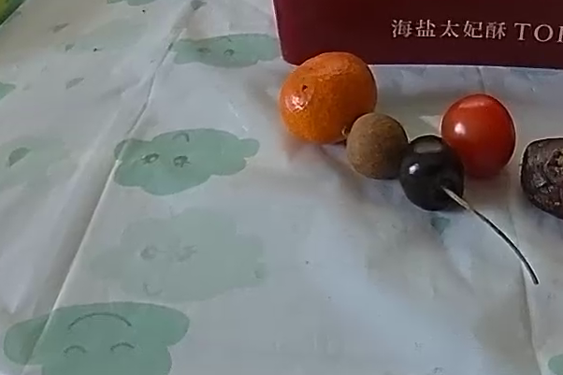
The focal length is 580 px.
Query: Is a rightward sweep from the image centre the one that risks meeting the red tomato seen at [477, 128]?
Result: yes
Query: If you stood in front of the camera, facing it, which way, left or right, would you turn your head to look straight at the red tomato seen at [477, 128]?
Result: left
